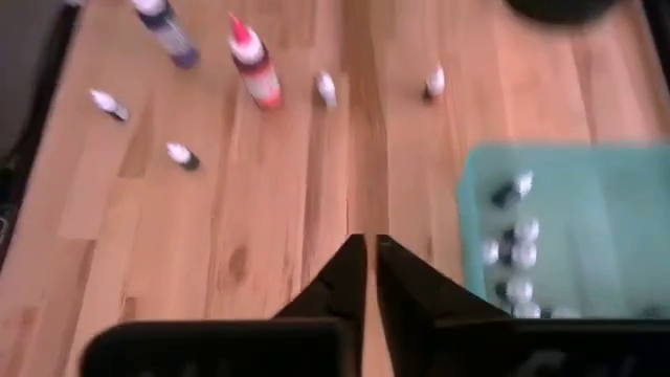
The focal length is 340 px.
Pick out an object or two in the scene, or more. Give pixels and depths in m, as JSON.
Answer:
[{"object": "bin", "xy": [571, 189], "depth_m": 0.353}, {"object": "blue bottle", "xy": [165, 30], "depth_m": 0.370}, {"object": "red bottle", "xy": [253, 63], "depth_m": 0.327}]

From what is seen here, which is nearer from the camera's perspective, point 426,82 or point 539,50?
point 426,82

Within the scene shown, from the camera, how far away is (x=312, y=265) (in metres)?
0.344

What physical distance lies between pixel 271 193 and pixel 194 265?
0.108 m

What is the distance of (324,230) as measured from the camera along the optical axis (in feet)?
1.162

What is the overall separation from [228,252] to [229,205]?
51 mm

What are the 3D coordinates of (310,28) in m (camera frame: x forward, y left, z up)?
(0.435, 0.038, 0.206)

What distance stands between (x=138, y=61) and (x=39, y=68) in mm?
129

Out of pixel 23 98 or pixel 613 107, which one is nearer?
pixel 613 107

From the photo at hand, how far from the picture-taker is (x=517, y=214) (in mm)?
348

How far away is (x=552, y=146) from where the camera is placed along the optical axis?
14.52 inches

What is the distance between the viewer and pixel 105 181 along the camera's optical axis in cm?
38.4

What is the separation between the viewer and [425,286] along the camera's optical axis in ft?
0.230

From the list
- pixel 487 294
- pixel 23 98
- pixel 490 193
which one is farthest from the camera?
pixel 23 98

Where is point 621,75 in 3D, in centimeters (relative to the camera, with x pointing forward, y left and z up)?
(39.0, -32.5, 13.1)

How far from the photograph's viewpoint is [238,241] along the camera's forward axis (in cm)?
35.5

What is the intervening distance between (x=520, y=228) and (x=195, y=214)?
337 millimetres

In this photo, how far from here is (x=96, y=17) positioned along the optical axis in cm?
46.0
